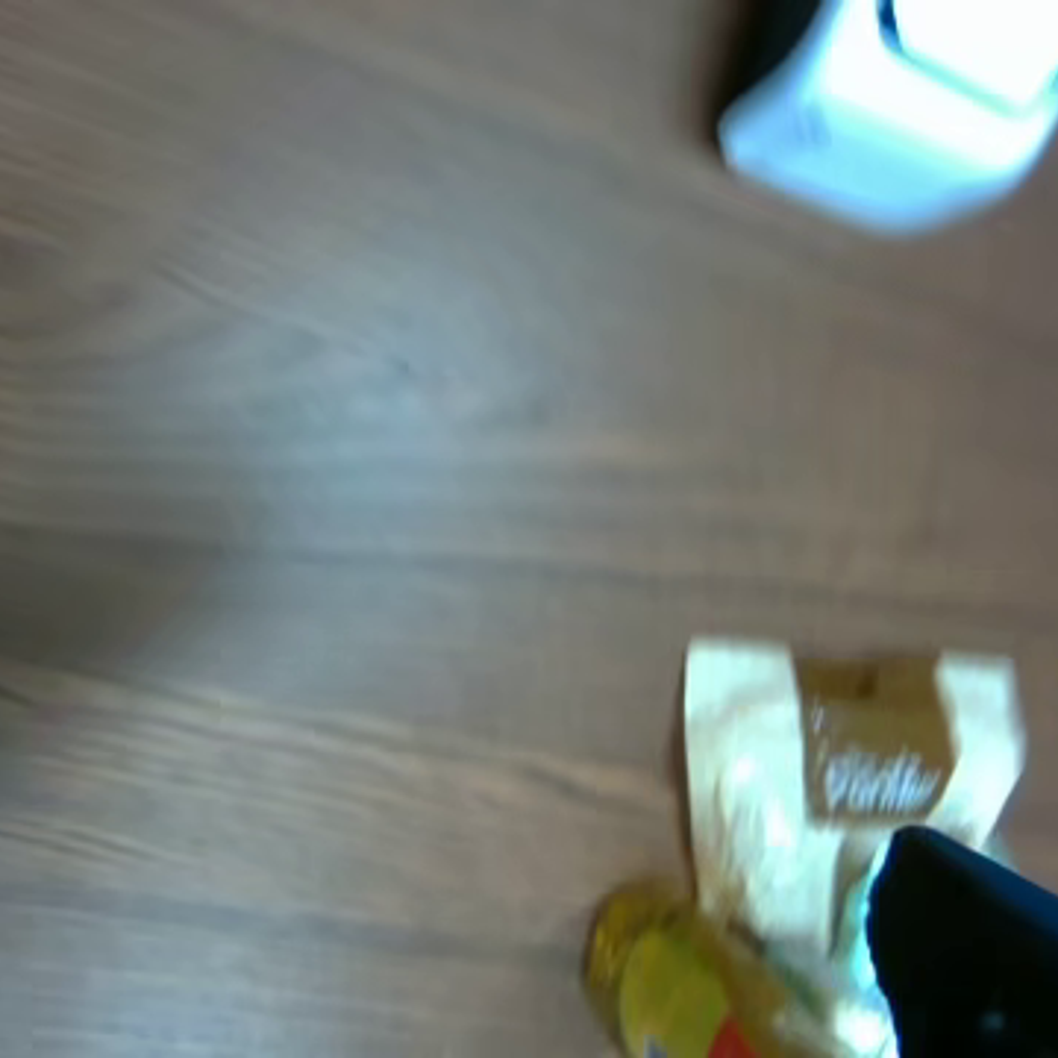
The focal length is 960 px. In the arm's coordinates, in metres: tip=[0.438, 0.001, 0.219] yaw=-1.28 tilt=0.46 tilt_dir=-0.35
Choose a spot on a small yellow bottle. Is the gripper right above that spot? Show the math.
Small yellow bottle: at (692, 997)
Where the gripper would land: (210, 571)
Error right in the picture ≈ 0.148 m
Error up in the picture ≈ -0.139 m
Picture right, in the arm's axes = (cos(yaw), sin(yaw)) = (cos(-1.28), sin(-1.28)) = (0.287, -0.958)
Picture up, in the arm's axes = (-sin(yaw), cos(yaw)) = (0.958, 0.287)
Move = error right × picture right + error up × picture up = 0.148 × (0.287, -0.958) + (-0.139) × (0.958, 0.287) = (-0.091, -0.182) m
New position = tip + move = (0.438, 0.001) + (-0.091, -0.182) = (0.347, -0.181) m
Distance to move = √((-0.091)² + (-0.182)²) = 0.203 m
Lined up (within 0.02 m)? 0.203 ≥ 0.02, so no
